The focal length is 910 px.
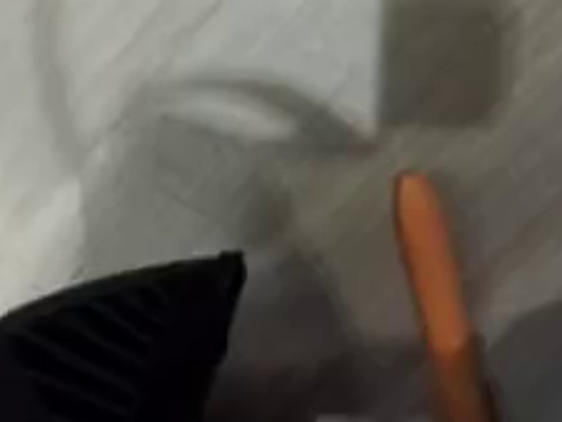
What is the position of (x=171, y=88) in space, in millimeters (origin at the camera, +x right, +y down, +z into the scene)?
(-24, -28, 212)

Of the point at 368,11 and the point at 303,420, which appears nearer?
the point at 368,11

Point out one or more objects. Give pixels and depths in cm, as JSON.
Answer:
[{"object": "slim orange pen", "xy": [458, 383], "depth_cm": 21.2}]

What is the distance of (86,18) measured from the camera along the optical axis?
0.21 metres

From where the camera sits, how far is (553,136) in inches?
7.85

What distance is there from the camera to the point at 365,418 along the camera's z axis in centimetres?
22.9

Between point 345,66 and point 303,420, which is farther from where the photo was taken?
point 303,420

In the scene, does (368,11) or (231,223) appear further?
(231,223)

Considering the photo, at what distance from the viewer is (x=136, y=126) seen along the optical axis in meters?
0.22

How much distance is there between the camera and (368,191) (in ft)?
0.69

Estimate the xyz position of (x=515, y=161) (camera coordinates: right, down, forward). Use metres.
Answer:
(0.053, -0.011, 0.202)

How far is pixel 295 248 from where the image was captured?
0.22m

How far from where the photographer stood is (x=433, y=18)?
19.6 cm

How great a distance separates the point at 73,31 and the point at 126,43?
12 millimetres

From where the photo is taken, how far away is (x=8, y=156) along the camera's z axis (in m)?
0.22

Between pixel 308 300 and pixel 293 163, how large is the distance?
0.03m
